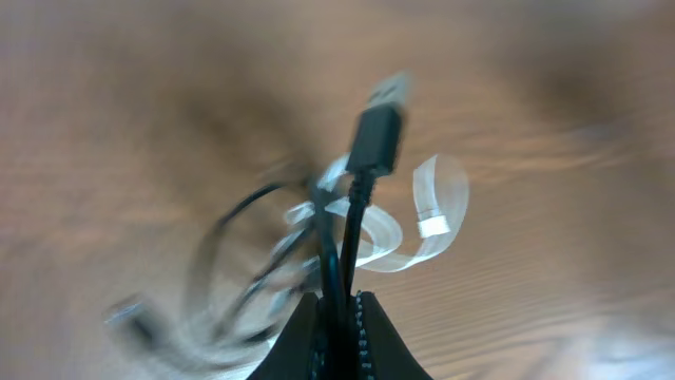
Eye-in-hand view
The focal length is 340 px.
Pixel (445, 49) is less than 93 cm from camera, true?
yes
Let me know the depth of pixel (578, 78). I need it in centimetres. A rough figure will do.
46 cm
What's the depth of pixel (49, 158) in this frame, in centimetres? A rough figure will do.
25 cm
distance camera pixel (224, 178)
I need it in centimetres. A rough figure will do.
29 cm
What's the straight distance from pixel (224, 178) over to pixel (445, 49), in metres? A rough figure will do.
0.28 m
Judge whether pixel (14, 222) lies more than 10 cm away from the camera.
yes
